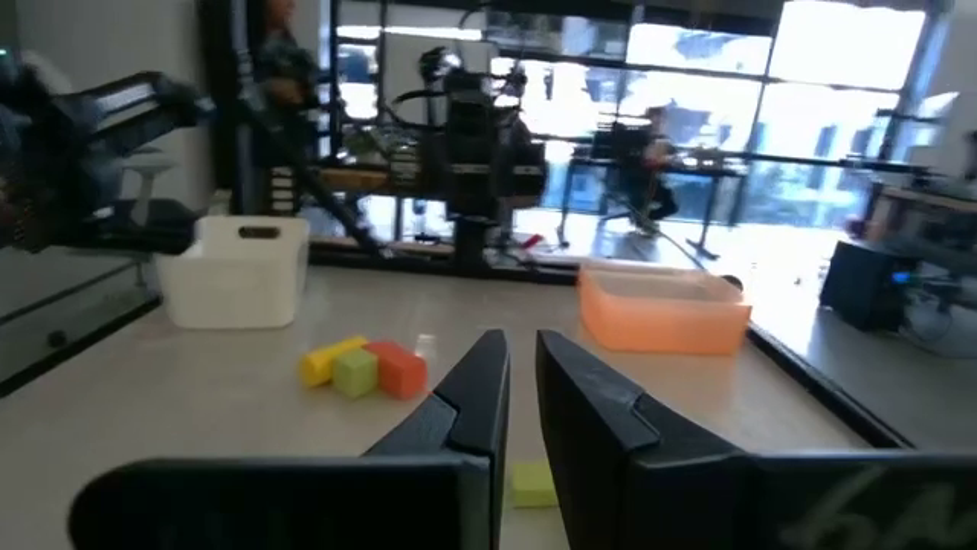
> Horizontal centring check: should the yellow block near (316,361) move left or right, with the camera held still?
right
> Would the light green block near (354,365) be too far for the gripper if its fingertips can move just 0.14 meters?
yes
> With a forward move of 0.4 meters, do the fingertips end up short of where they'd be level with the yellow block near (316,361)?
no
